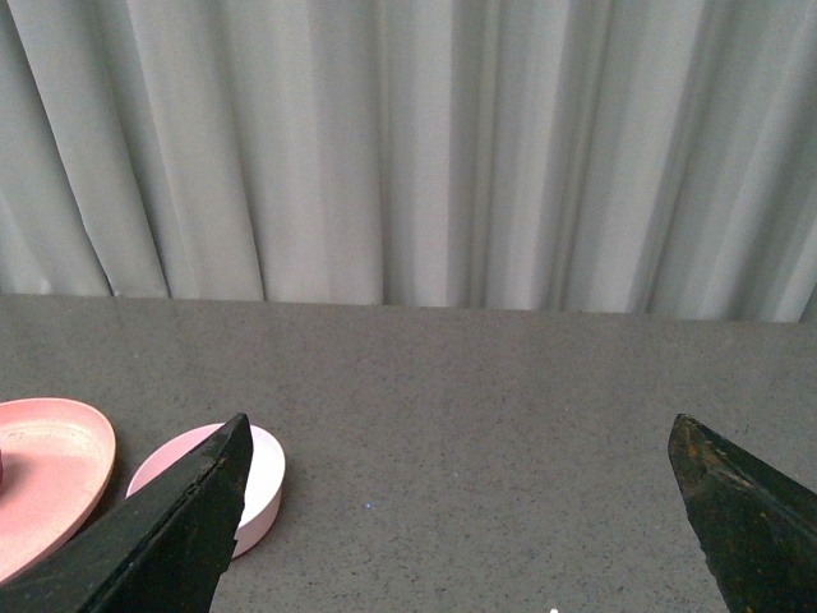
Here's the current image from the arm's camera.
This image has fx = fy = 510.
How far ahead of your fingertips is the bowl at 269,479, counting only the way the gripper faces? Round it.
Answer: Around 22 centimeters to go.
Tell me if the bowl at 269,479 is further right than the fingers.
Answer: Nope.
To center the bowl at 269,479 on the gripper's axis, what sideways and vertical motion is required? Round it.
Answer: It's 13 centimeters left and 27 centimeters down.
